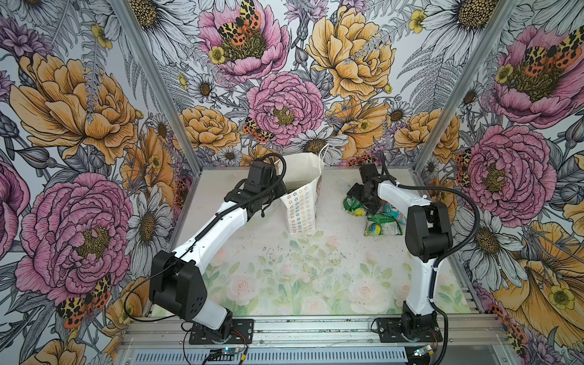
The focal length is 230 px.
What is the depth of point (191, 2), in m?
0.736
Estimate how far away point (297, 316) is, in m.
0.793
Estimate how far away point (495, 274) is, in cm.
79.7
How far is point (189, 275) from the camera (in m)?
0.417
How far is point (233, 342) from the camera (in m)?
0.731
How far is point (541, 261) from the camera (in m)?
0.647
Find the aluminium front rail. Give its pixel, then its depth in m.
(279, 340), 0.747 m
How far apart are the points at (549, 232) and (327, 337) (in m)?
0.699
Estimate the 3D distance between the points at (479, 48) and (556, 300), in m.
0.815
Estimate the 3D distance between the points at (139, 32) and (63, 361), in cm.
96.8
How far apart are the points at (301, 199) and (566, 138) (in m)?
0.732
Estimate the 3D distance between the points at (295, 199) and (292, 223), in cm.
13.8
